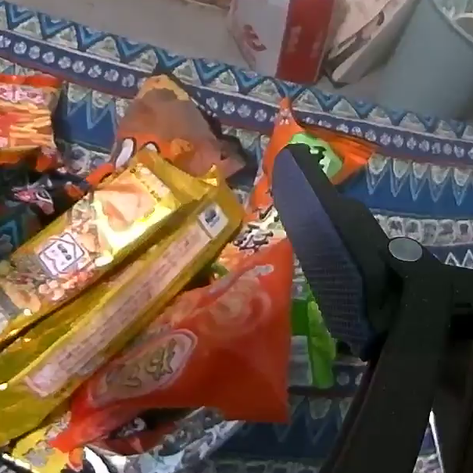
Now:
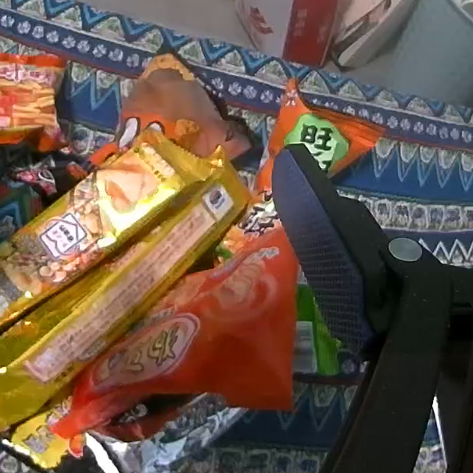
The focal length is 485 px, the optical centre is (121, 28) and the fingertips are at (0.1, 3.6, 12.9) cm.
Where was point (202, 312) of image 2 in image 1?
[199, 328]
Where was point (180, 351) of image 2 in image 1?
[177, 366]
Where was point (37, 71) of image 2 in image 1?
[33, 92]
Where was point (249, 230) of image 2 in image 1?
[243, 247]
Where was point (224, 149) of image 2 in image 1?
[219, 168]
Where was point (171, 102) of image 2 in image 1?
[166, 122]
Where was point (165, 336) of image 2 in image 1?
[162, 352]
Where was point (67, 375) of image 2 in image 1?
[66, 391]
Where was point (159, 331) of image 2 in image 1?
[156, 347]
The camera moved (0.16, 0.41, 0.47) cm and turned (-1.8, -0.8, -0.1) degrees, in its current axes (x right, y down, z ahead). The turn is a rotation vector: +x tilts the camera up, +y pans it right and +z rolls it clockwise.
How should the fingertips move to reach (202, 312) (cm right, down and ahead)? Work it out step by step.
In image 1: (199, 328)
Lens distortion: too large to triangulate
Depth by eye ~ 18.3 cm
Right of the camera ~ 3.5 cm
Down from the camera ~ 12.4 cm
From the fingertips = (right, down, depth) - fingertips = (3.5, 12.4, 18.3) - (0.1, 3.6, 12.9) = (3.4, 8.8, 5.4) cm
If I closed now, would that point be between the fingertips? no
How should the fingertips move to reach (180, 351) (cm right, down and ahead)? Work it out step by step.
In image 1: (177, 366)
Lens distortion: too large to triangulate
Depth by eye ~ 16.9 cm
Right of the camera ~ 2.5 cm
Down from the camera ~ 13.5 cm
From the fingertips = (right, down, depth) - fingertips = (2.5, 13.5, 16.9) - (0.1, 3.6, 12.9) = (2.4, 9.9, 4.0) cm
If I closed now, would that point be between the fingertips? no
